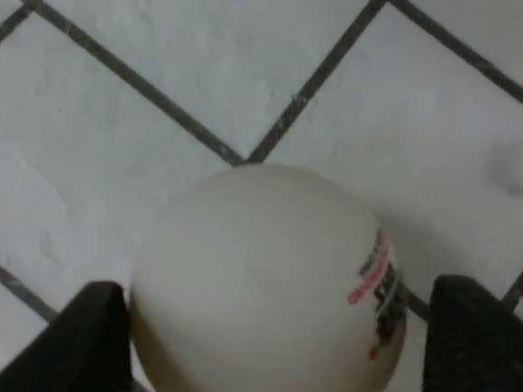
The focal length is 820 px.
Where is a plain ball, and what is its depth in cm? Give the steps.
Pixel: (265, 281)
Edge pixels: (132, 301), (404, 301)
Apparent span = 404 - 132 = 272 px
Actual span ≈ 3.8 cm
Depth = focal length × actual span / apparent span = 820 × 3.8 / 272 = 11.5 cm
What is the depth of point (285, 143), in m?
0.140
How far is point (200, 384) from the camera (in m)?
0.108
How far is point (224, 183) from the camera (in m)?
0.121
